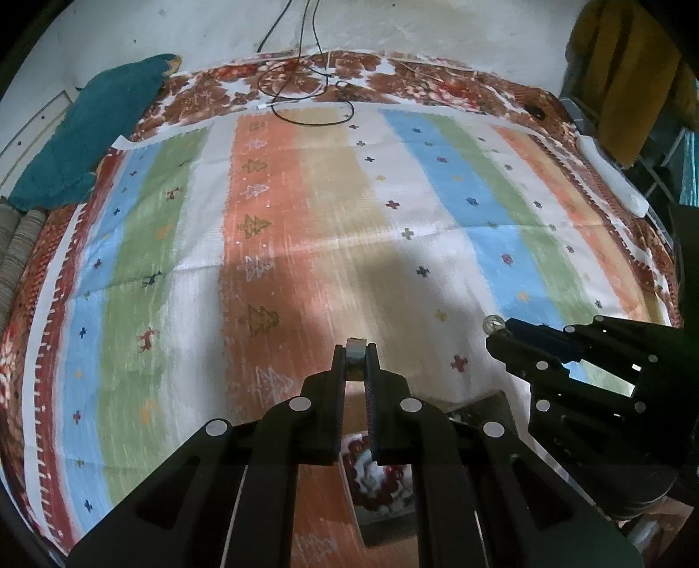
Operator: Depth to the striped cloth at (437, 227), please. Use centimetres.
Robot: 34.7
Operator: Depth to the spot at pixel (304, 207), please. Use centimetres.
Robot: 34.4
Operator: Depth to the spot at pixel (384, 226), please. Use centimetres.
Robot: 34.0
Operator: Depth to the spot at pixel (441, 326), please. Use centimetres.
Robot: 28.0
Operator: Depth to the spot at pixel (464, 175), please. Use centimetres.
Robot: 42.6
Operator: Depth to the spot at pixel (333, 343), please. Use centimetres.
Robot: 25.7
